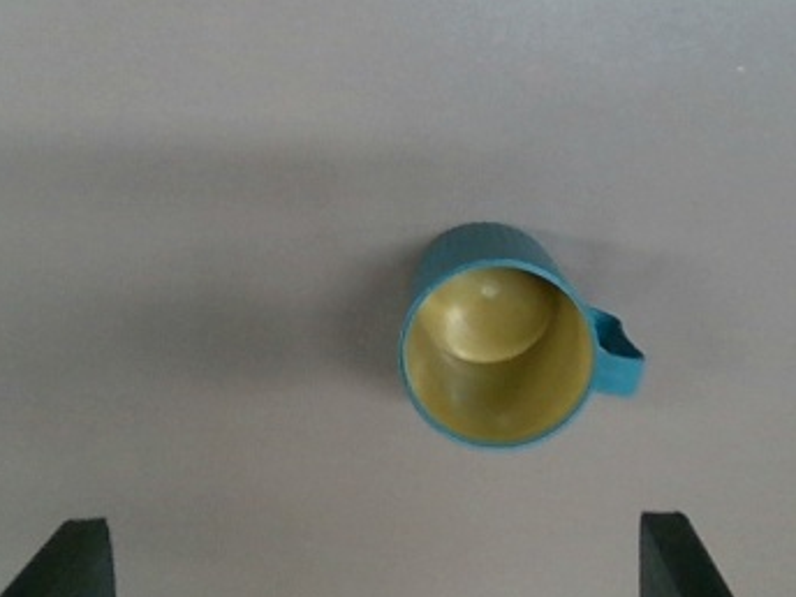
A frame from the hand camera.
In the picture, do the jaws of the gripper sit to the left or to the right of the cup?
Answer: left
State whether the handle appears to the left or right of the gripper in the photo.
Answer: right
